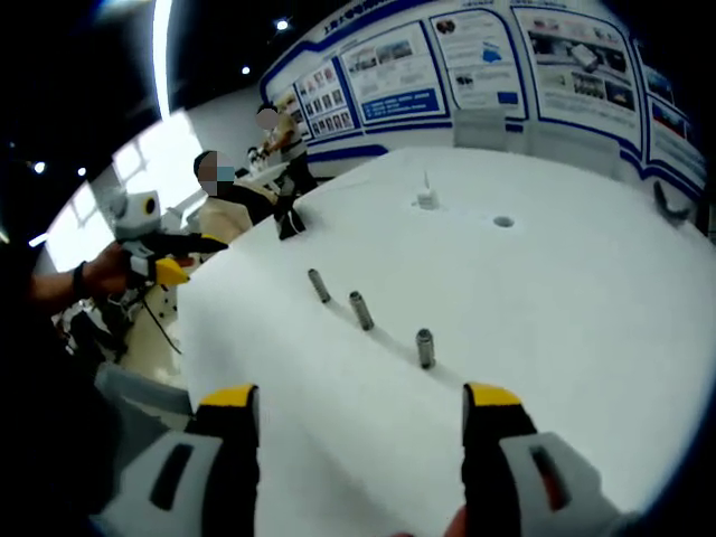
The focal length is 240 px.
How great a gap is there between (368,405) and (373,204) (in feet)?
1.587

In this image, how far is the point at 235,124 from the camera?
326.9cm

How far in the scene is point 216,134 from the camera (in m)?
3.112

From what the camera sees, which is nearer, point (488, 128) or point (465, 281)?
point (465, 281)

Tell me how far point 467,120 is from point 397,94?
888 mm

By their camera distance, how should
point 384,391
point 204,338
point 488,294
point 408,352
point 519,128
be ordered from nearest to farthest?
1. point 384,391
2. point 408,352
3. point 488,294
4. point 204,338
5. point 519,128

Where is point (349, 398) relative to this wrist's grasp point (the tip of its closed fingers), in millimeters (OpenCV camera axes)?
(-17, 66, 98)

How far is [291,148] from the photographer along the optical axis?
212.6cm

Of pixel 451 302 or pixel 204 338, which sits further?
pixel 204 338

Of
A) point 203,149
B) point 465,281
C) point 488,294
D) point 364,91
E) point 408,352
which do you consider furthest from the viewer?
point 203,149

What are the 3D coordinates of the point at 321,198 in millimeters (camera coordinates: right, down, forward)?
(-132, -258, 734)

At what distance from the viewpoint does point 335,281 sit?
38.0 centimetres

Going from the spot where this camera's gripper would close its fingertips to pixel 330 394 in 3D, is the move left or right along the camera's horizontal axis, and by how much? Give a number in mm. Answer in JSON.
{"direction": "left", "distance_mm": 38}

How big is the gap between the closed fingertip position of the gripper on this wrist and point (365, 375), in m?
0.124

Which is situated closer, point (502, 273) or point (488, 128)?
point (502, 273)

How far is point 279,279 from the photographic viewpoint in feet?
1.434

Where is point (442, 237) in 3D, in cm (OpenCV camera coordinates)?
(14.1, -6.9, 39.1)

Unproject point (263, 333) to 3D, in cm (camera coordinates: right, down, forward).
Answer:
(-15.1, 8.7, 33.2)

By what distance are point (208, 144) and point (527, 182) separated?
15.343 feet

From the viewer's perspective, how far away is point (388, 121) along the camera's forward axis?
2.188 meters

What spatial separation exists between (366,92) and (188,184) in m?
3.342

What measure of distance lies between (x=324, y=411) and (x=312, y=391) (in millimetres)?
31

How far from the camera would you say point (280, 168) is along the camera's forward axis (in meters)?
1.889

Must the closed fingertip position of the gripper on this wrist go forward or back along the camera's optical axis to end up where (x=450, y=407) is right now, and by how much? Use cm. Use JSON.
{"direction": "forward", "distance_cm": 6.1}

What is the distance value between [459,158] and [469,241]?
1.857 ft

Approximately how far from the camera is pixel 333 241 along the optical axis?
48.6 centimetres

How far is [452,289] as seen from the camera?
299 millimetres
